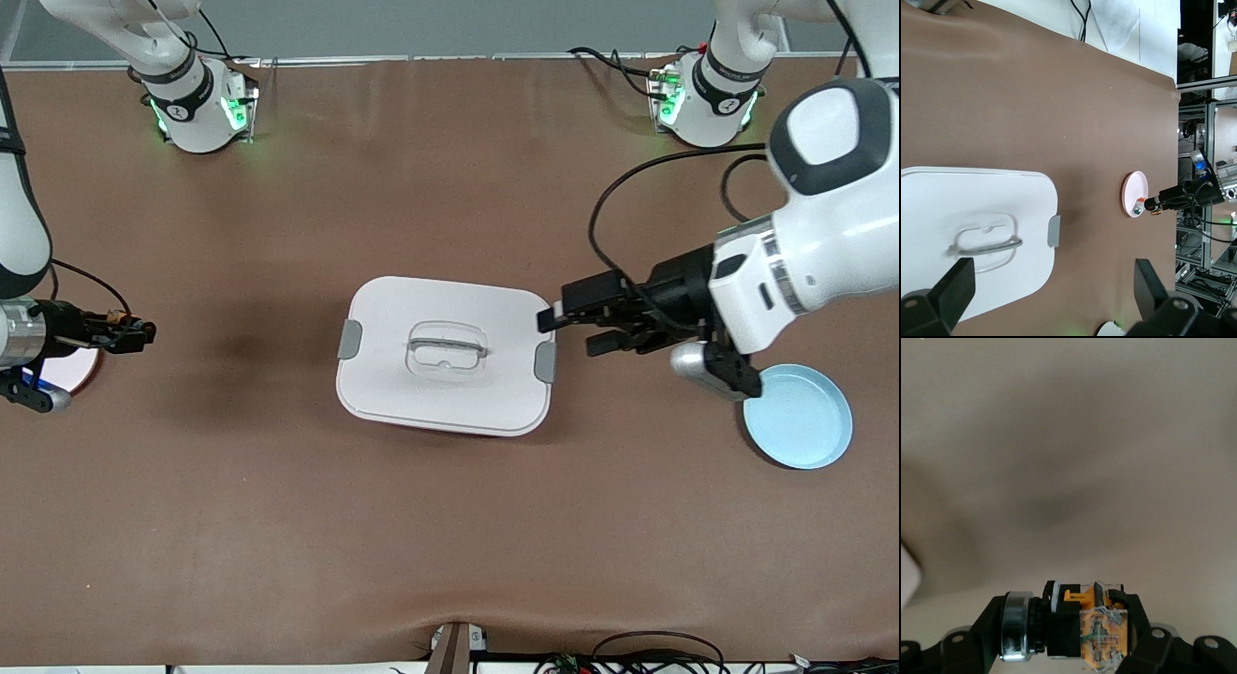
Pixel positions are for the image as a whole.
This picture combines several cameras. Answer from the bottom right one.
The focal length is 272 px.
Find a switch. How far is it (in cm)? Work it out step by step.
Location: (1086, 617)
Opposite edges: (1080, 632), (1127, 619)
Size in the image = √((1127 - 1080)² + (632 - 619)²) = 49 px
Physical size ≈ 2.4 cm
Distance = focal length · physical size / size in the image = 272 · 2.4 / 49 = 13.3 cm
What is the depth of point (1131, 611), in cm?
13.4
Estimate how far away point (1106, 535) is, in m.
0.387
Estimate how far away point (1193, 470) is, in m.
0.325
